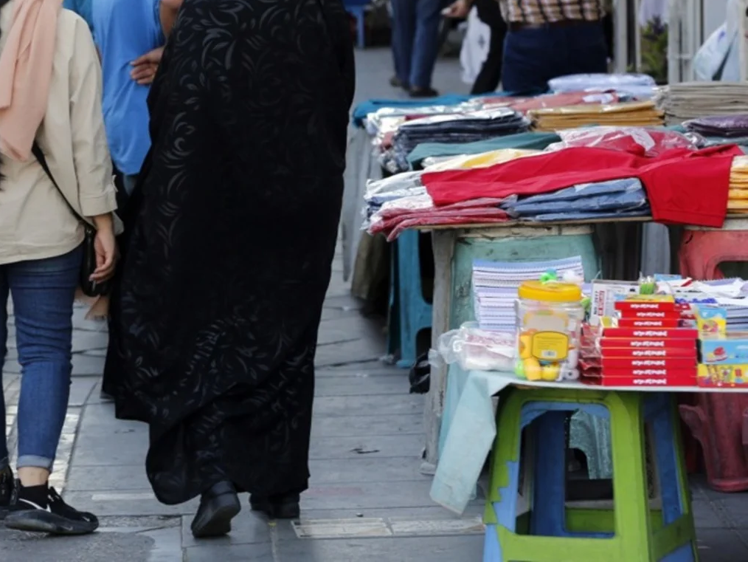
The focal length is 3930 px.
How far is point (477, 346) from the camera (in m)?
9.172
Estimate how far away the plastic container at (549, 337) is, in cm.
880.5
